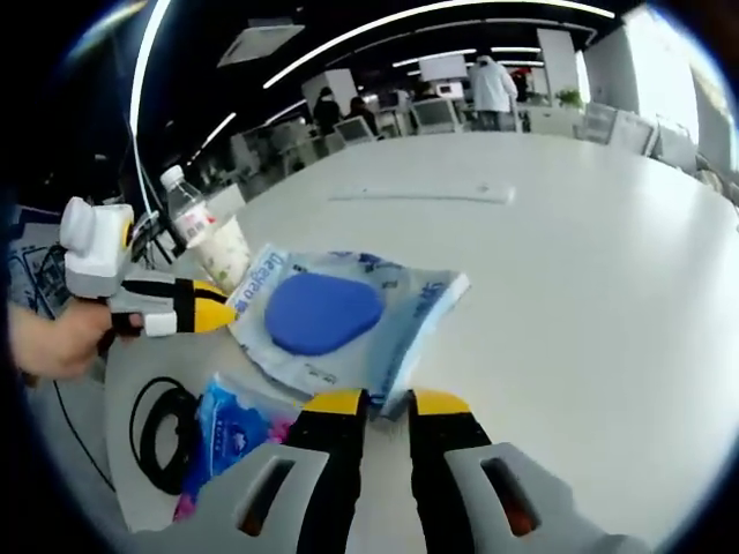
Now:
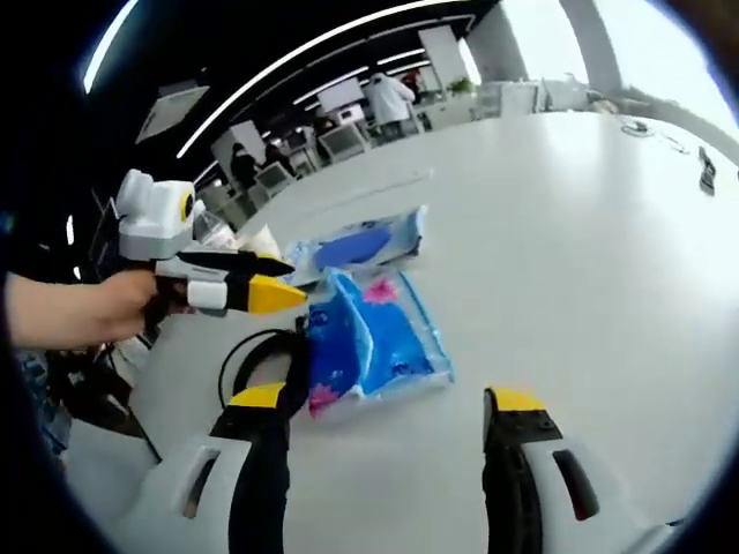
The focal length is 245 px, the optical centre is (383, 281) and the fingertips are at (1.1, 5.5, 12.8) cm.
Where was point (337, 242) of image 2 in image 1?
[311, 280]
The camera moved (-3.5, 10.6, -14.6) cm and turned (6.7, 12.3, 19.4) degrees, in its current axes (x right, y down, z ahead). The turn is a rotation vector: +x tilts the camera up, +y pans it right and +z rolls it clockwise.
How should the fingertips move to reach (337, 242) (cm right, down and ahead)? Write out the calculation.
Same point in image 1: (311, 280)
Lens distortion: small
Corrected for the turn = (311, 280) rotated by (-6.7, -12.3, -19.4) degrees = (258, 346)
Parallax in y = 346 − 242 = 104 px
Pixels from centre = 346 − 281 = 65 px
Depth = (focal length × move down − pixels from centre × move ahead) / parallax = (245 × 10.6 − 65 × (-14.6)) / 104 = (2597 − (-949)) / 104 = 3546 / 104 = 34.1 cm
Right of the camera = (x − centre x) × depth / focal length = (337 − 383) × 34.1 / 245 = -6.4 cm
Down from the camera = (y − centre y) × depth / focal length = (242 − 281) × 34.1 / 245 = -5.4 cm
Offset = (right, down, depth) − fingertips = (-6.4, -5.4, 34.1) − (1.1, 5.5, 12.8) = (-7.5, -10.9, 21.3) cm
Between the fingers? no
